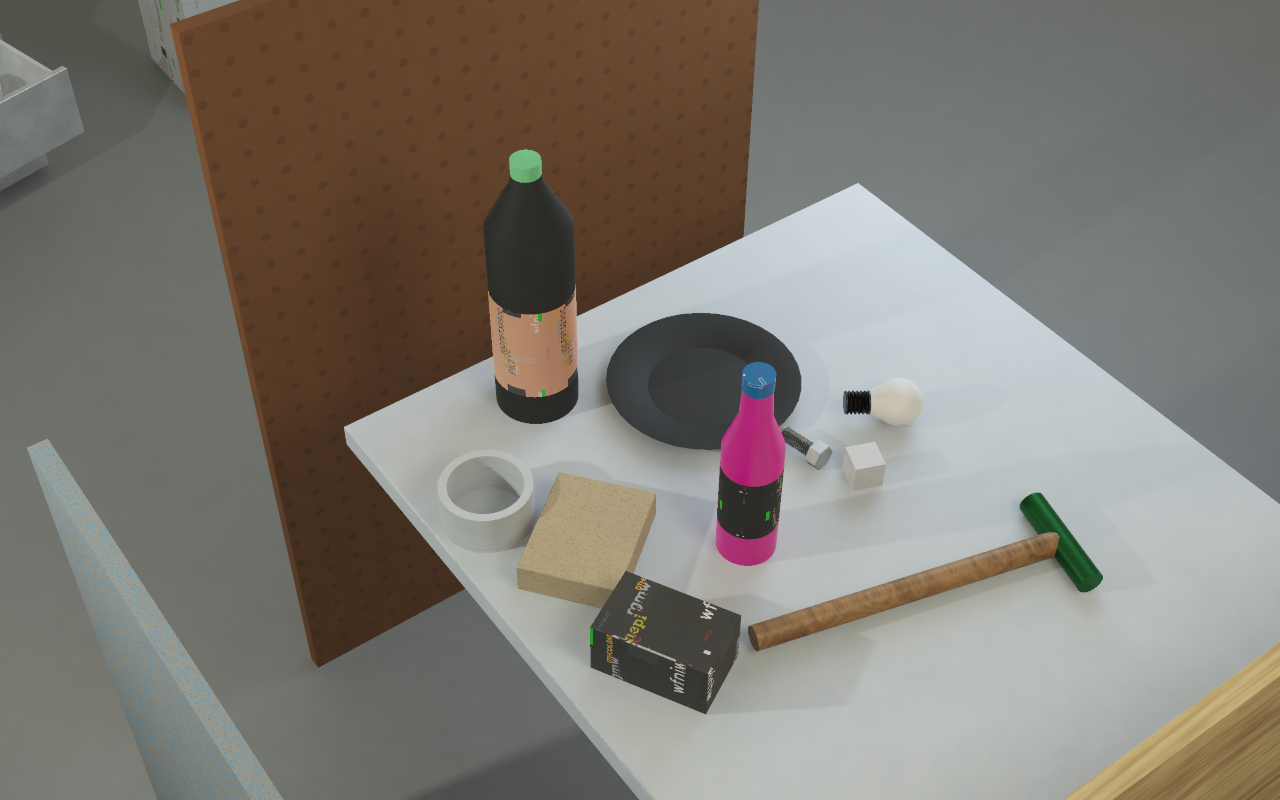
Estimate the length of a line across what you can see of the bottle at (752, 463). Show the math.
Actual size ≈ 5.9 cm
Edges: (720, 461), (783, 466)
Apparent size = √((783 − 720)² + (466 − 461)²) = 63 px
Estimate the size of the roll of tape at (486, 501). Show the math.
Actual size ≈ 10.5 cm
Edges: (483, 450), (489, 552)
Apparent size = √((489 − 483)² + (552 − 450)²) = 102 px
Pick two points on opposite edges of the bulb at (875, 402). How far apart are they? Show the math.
Actual size ≈ 8.1 cm
Edges: (843, 402), (922, 402)
Apparent size = 922 − 843 = 79 px
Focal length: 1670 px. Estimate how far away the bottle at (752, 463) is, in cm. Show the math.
Distance = focal length × actual size ÷ apparent size = 1670 × 5.9 ÷ 63 = 156.4 cm
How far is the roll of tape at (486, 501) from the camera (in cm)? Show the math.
Distance = focal length × actual size ÷ apparent size = 1670 × 10.5 ÷ 102 = 171.9 cm
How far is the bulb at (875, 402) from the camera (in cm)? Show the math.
Distance = focal length × actual size ÷ apparent size = 1670 × 8.1 ÷ 79 = 171.2 cm
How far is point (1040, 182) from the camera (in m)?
3.133
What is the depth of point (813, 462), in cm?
169.7
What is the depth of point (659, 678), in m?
1.494
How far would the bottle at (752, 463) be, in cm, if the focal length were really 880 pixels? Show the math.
Distance = focal length × actual size ÷ apparent size = 880 × 5.9 ÷ 63 = 82.4 cm
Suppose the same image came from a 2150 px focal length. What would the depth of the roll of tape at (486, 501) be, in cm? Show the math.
Distance = focal length × actual size ÷ apparent size = 2150 × 10.5 ÷ 102 = 221.3 cm
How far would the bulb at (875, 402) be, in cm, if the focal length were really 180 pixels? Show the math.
Distance = focal length × actual size ÷ apparent size = 180 × 8.1 ÷ 79 = 18.5 cm
